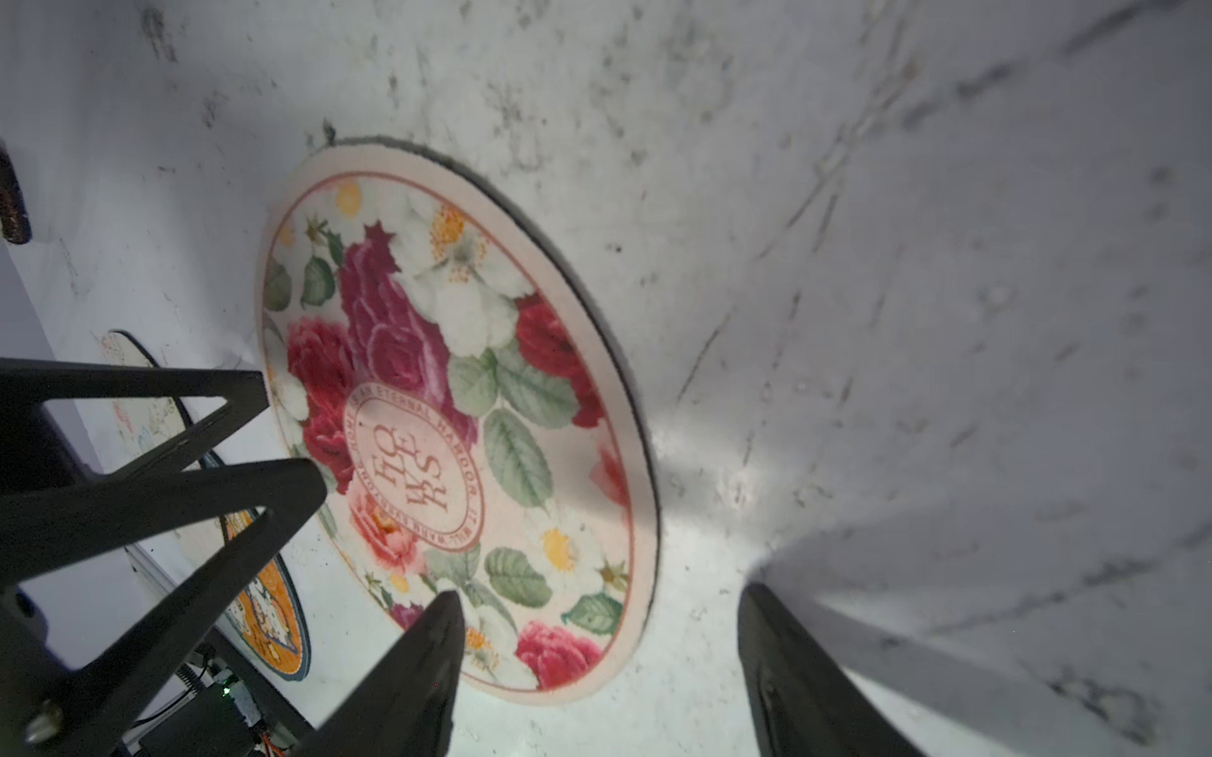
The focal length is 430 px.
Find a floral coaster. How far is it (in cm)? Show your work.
Pixel: (444, 376)
Endpoints: (333, 148), (583, 695)
Span in the image = sqrt((583 - 333)^2 + (695 - 148)^2) = 601 px
Actual span: about 17.3 cm
Depth = focal length * actual span / span in the image = 430 * 17.3 / 601 = 12.4 cm
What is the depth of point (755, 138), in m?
0.071
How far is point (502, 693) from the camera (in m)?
0.162
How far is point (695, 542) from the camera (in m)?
0.100
